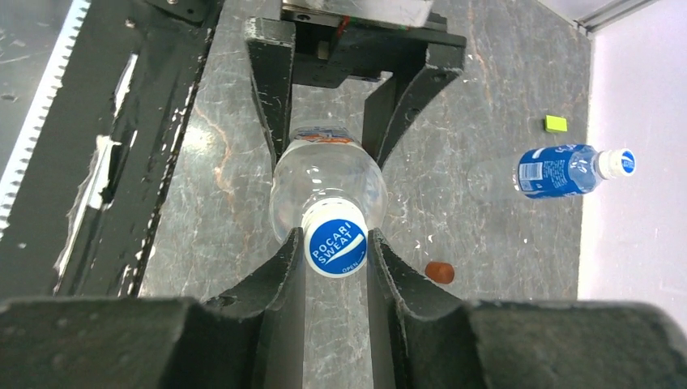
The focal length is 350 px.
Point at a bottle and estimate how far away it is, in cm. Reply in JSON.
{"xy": [334, 200], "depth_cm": 15.5}
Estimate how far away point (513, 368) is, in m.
0.03
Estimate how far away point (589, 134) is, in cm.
70.2
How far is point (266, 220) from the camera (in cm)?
41.3
